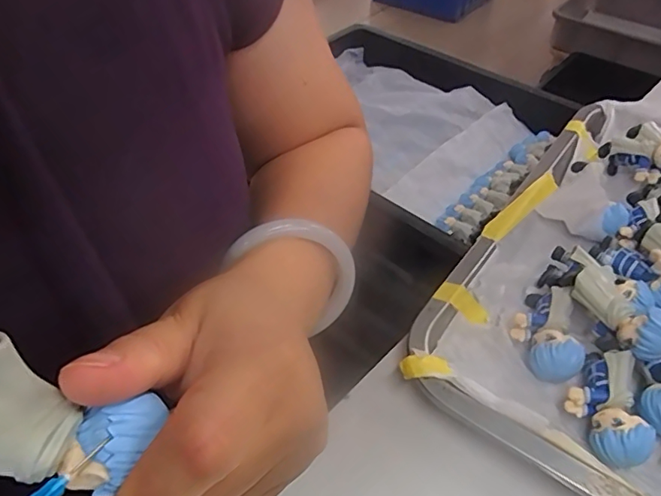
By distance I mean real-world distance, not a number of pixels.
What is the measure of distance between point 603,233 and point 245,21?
26.7cm

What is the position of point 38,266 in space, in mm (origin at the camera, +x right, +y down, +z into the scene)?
(-93, 6, 165)

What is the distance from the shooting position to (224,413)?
116 millimetres

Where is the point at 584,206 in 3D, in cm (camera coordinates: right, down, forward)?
(17.6, -2.9, 35.1)

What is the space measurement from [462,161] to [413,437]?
1.958ft

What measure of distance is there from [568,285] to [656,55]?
52.93 inches

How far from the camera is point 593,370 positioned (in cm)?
26.5

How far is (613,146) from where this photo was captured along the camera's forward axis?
1.273 feet

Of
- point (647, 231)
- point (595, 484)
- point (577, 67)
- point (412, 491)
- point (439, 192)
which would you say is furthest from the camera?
point (577, 67)

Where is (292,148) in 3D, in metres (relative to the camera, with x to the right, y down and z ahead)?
(-0.021, -0.056, 0.290)

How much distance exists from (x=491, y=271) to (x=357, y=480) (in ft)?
0.49

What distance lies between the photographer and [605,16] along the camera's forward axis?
1.64m

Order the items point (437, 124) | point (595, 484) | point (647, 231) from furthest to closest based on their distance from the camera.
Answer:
point (437, 124) → point (647, 231) → point (595, 484)

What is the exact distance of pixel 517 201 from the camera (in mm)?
363

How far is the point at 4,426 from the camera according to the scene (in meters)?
0.11

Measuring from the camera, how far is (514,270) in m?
0.32

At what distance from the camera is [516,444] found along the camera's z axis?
240mm

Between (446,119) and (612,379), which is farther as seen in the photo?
(446,119)

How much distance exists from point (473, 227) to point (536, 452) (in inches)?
19.23

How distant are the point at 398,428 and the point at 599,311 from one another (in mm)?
125

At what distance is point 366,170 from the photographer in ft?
1.08

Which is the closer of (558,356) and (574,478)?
(574,478)

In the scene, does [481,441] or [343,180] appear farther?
[343,180]
